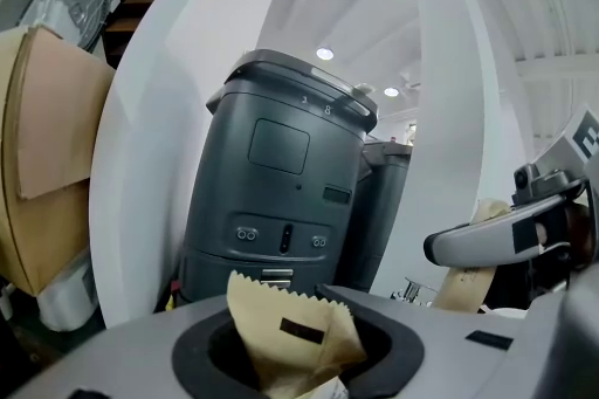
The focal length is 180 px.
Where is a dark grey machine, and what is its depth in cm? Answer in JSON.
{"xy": [277, 191], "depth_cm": 47.5}
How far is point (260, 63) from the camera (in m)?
0.374
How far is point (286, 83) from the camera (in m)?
0.435
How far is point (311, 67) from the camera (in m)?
0.390
